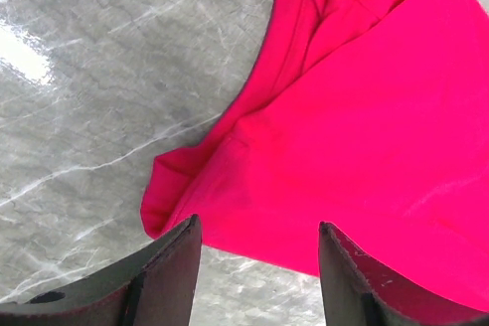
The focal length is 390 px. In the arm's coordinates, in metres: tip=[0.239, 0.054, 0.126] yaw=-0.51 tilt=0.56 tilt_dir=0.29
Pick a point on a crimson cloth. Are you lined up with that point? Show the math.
Crimson cloth: at (388, 119)
Where the gripper would land: (191, 128)
Offset right in the picture ≈ 0.150 m
Offset up in the picture ≈ -0.011 m, after correcting for the viewing angle (in raw pixels, the point is above the landing spot)
Picture right, in the arm's axes = (cos(yaw), sin(yaw)) = (cos(-0.51), sin(-0.51)) = (0.873, -0.488)
Picture up, in the arm's axes = (-sin(yaw), cos(yaw)) = (0.488, 0.873)
Move = offset right · picture right + offset up · picture up = 0.150 · (0.873, -0.488) + (-0.011) · (0.488, 0.873) = (0.126, -0.083) m
New position = tip + move = (0.239, 0.054) + (0.126, -0.083) = (0.365, -0.029) m
Distance to move = √(0.126² + (-0.083)²) = 0.151 m
Lined up (within 0.02 m)? 0.151 ≥ 0.02, so no
